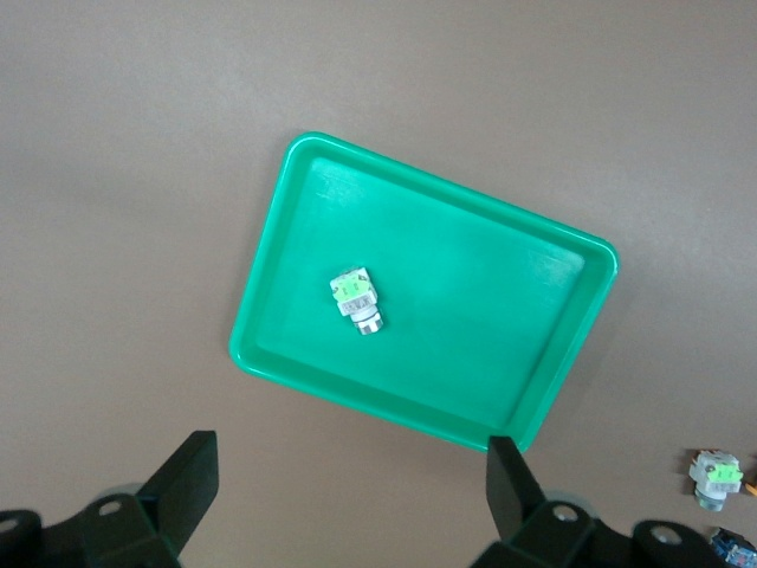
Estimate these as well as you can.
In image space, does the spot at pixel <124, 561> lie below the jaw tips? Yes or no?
Yes.
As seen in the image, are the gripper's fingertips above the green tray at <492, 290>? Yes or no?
No.
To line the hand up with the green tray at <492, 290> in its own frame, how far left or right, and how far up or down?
Go 12.4 cm right and 3.3 cm up.
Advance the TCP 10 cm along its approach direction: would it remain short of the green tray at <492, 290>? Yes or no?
Yes
